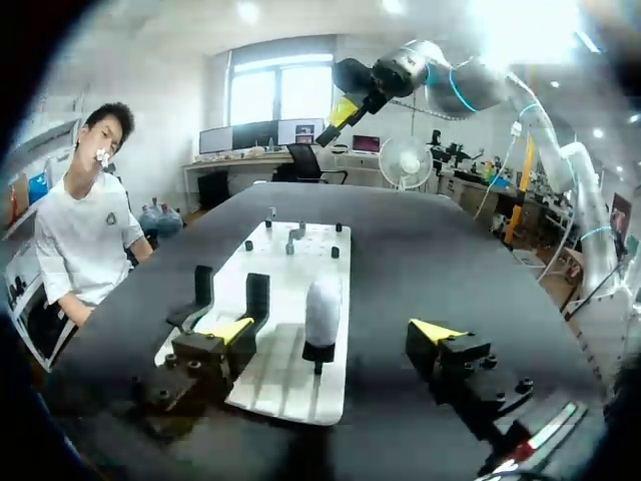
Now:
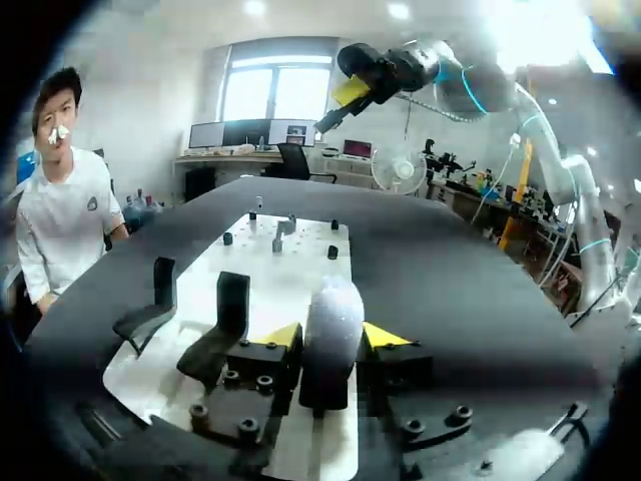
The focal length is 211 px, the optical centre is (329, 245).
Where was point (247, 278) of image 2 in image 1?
[268, 277]
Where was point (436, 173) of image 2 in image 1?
[444, 164]
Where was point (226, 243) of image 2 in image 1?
[248, 249]
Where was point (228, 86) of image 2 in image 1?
[233, 91]
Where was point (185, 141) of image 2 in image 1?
[195, 147]
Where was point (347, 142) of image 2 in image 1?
[355, 138]
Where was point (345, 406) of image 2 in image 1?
[332, 360]
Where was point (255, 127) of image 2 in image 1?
[264, 129]
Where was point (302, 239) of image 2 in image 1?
[311, 242]
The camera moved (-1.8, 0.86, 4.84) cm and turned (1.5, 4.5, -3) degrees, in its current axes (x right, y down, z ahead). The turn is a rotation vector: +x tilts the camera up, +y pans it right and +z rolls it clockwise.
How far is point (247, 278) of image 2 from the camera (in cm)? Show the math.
Same point in image 1: (268, 277)
Lens distortion: small
With the camera's turn undone = (268, 277) rotated by (-1.5, -4.5, 3) degrees = (247, 280)
Disparity in y = 280 − 278 = 2 px, too small to triangulate
Estimated depth ≈ 11.8 cm
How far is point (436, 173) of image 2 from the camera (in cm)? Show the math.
Same point in image 1: (444, 164)
Lens distortion: too large to triangulate
Estimated depth ≈ 162.6 cm
